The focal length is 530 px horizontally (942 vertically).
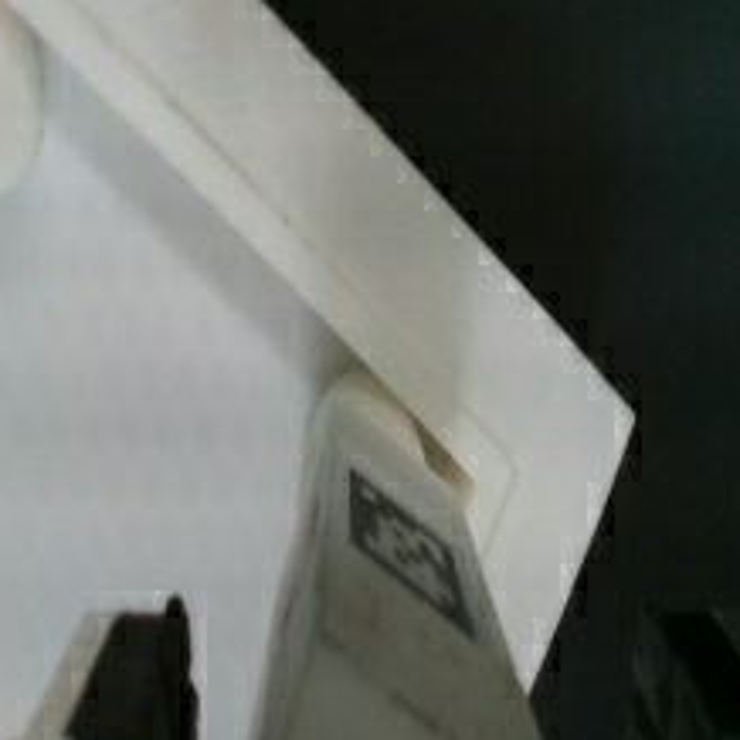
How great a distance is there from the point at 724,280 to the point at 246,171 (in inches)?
5.12

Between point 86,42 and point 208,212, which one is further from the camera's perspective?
point 208,212

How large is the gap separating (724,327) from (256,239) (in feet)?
0.42

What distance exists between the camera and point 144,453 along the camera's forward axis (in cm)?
14.9

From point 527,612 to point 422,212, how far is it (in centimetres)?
5.9

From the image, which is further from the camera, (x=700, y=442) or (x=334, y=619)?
(x=700, y=442)

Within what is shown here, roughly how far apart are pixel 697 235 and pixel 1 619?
0.20 m

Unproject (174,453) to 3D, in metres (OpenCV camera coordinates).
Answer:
(-0.054, 0.013, 0.149)

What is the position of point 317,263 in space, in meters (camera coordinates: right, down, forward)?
(-0.012, -0.013, 0.119)

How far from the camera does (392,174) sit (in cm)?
11.7

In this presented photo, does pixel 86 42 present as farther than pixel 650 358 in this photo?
No

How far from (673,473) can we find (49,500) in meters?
0.18

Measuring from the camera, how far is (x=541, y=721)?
0.529ft

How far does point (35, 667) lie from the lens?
6.10 inches

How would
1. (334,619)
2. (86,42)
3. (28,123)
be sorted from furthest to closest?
(28,123)
(86,42)
(334,619)

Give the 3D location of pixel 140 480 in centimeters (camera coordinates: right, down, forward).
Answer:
(-6.3, 1.7, 15.0)

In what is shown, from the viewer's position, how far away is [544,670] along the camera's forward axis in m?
0.16

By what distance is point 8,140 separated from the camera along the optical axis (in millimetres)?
135

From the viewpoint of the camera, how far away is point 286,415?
0.488ft

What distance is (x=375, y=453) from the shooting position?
0.355ft

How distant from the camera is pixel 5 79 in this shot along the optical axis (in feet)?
0.43

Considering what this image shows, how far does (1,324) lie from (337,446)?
4.09 inches

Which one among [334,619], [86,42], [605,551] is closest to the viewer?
[334,619]
